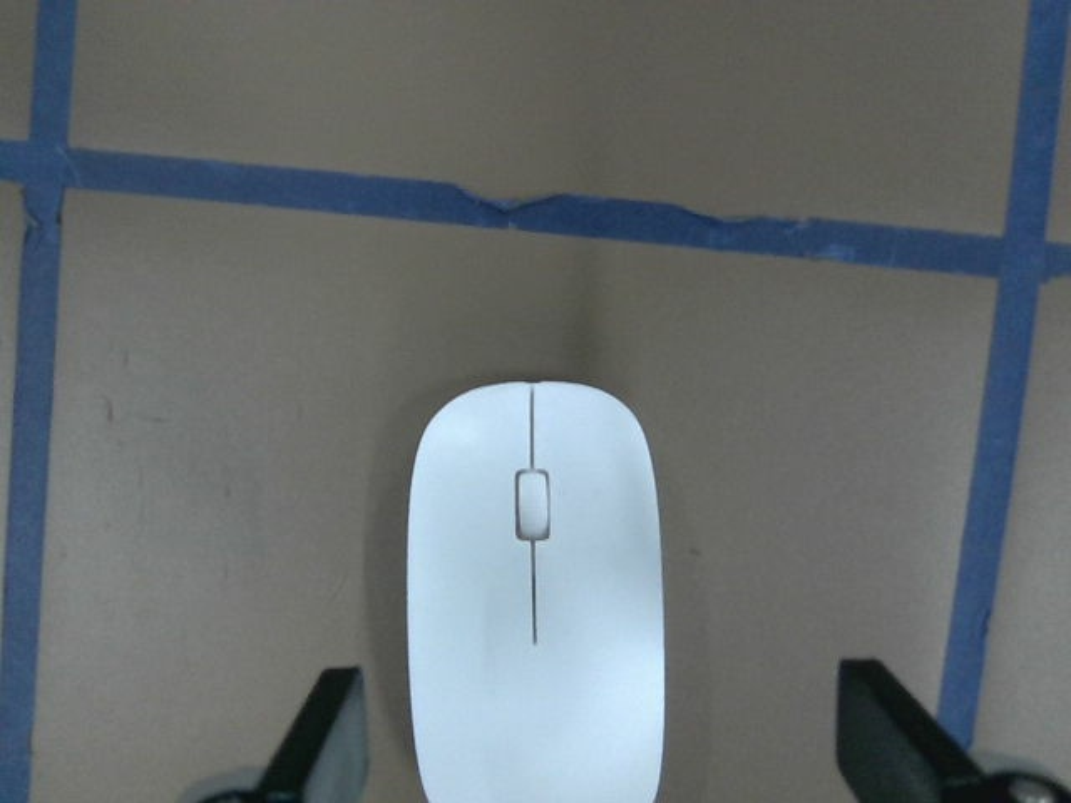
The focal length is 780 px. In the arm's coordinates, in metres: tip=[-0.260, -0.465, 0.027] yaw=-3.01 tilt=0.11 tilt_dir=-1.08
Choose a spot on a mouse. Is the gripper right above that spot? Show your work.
Mouse: pixel (532, 552)
Going straight down, the gripper lands at: (594, 654)
Offset right in the image ≈ -0.013 m
Offset up in the image ≈ 0.024 m
Image right, in the arm's axes = (cos(yaw), sin(yaw)) = (cos(-3.01), sin(-3.01)) = (-0.991, -0.131)
Image up, in the arm's axes = (-sin(yaw), cos(yaw)) = (0.131, -0.991)
Move = offset right × image right + offset up × image up = -0.013 × (-0.991, -0.131) + 0.024 × (0.131, -0.991) = (0.016, -0.022) m
Target = tip + move = (-0.260, -0.465) + (0.016, -0.022) = (-0.244, -0.487) m
Distance to move = √(0.016² + (-0.022)²) = 0.027 m
Lined up (within 0.02 m)? 0.027 ≥ 0.02, so no
